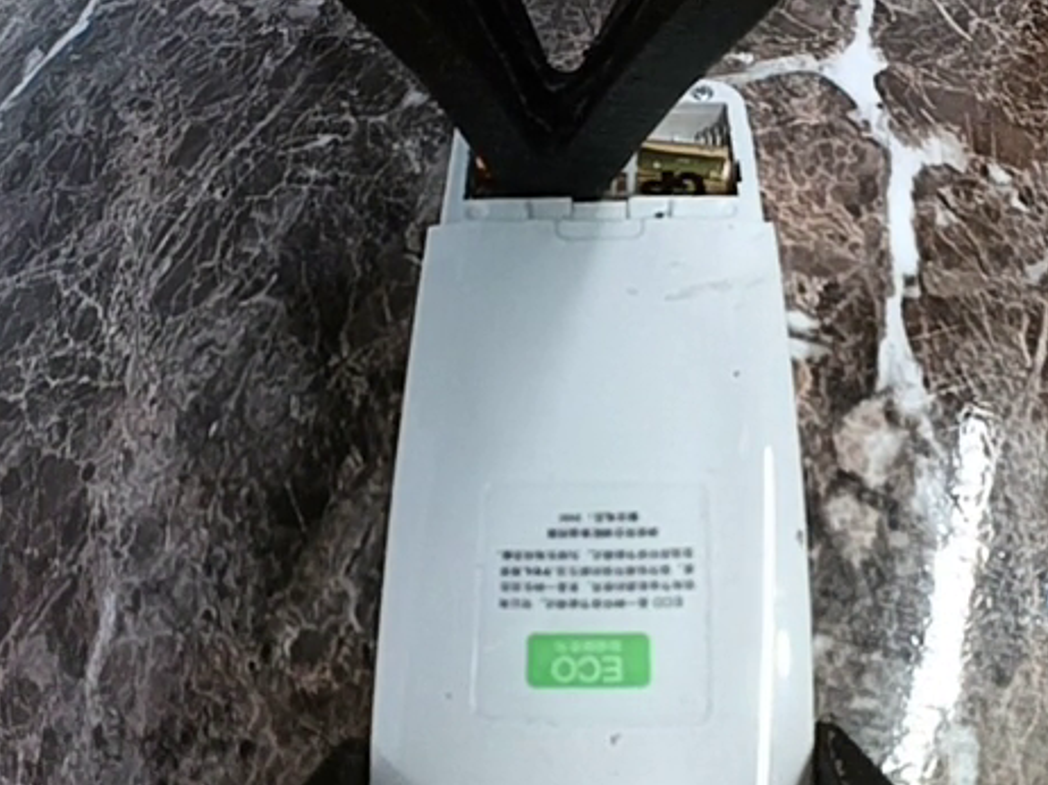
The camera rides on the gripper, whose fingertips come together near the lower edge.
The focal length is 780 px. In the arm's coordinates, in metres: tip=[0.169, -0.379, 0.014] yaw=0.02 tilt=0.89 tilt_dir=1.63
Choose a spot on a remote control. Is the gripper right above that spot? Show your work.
Remote control: at (593, 563)
Where the gripper would land: (591, 774)
Error right in the picture: about 0.002 m
Error up in the picture: about 0.026 m
Picture right, in the arm's axes = (cos(yaw), sin(yaw)) = (cos(0.02), sin(0.02)) = (1.000, 0.020)
Picture up, in the arm's axes = (-sin(yaw), cos(yaw)) = (-0.020, 1.000)
Move = error right * picture right + error up * picture up = 0.002 * (1.000, 0.020) + 0.026 * (-0.020, 1.000) = (0.001, 0.026) m
Target = tip + move = (0.169, -0.379) + (0.001, 0.026) = (0.170, -0.353) m
Distance to move = sqrt(0.001^2 + 0.026^2) = 0.026 m
Lined up (within 0.02 m)? 0.026 >= 0.02, so no
